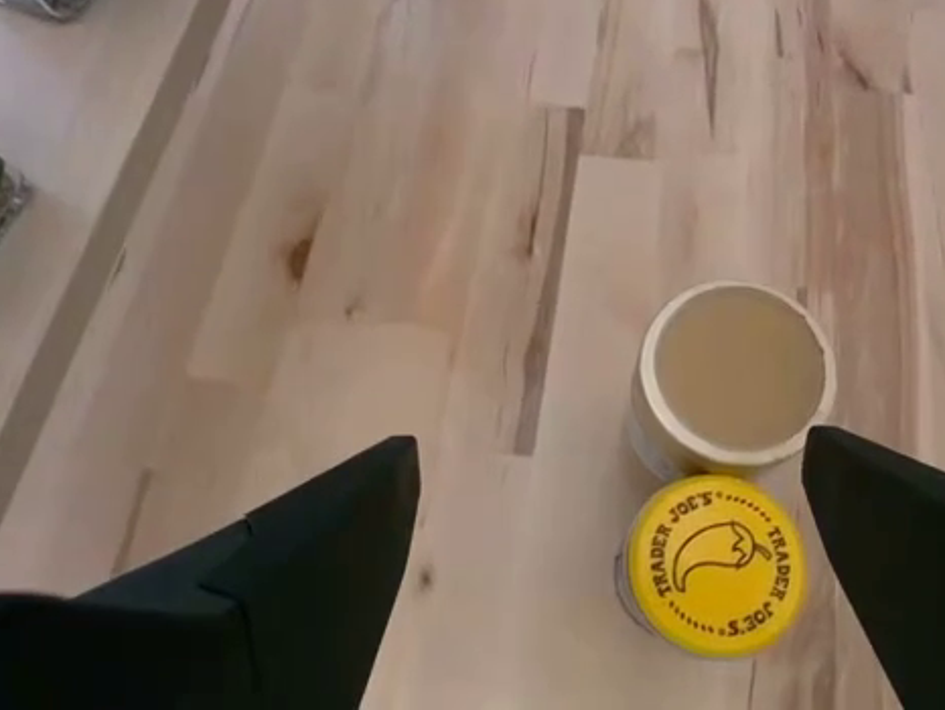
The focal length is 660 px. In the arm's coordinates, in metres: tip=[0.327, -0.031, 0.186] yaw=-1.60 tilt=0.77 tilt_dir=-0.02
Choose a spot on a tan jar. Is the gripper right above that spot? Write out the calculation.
Tan jar: at (731, 376)
Going straight down, the gripper lands at: (581, 576)
Gap right in the picture ≈ 0.043 m
Gap up in the picture ≈ 0.046 m
Picture right, in the arm's axes = (cos(yaw), sin(yaw)) = (cos(-1.60), sin(-1.60)) = (-0.029, -1.000)
Picture up, in the arm's axes = (-sin(yaw), cos(yaw)) = (1.000, -0.029)
Move = gap right × picture right + gap up × picture up = 0.043 × (-0.029, -1.000) + 0.046 × (1.000, -0.029) = (0.045, -0.044) m
New position = tip + move = (0.327, -0.031) + (0.045, -0.044) = (0.372, -0.075) m
Distance to move = √(0.045² + (-0.044)²) = 0.063 m
Lined up (within 0.02 m)? 0.063 ≥ 0.02, so no
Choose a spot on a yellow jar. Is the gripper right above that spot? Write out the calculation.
Yellow jar: at (714, 560)
Going straight down, the gripper lands at: (581, 576)
Gap right in the picture ≈ 0.032 m
Gap up in the picture ≈ -0.007 m (as if seen from straight overhead; perspective puts the point's pixel above the landing spot)
Picture right, in the arm's axes = (cos(yaw), sin(yaw)) = (cos(-1.60), sin(-1.60)) = (-0.029, -1.000)
Picture up, in the arm's axes = (-sin(yaw), cos(yaw)) = (1.000, -0.029)
Move = gap right × picture right + gap up × picture up = 0.032 × (-0.029, -1.000) + (-0.007) × (1.000, -0.029) = (-0.008, -0.032) m
New position = tip + move = (0.327, -0.031) + (-0.008, -0.032) = (0.319, -0.063) m
Distance to move = √((-0.008)² + (-0.032)²) = 0.033 m
Lined up (within 0.02 m)? 0.033 ≥ 0.02, so no
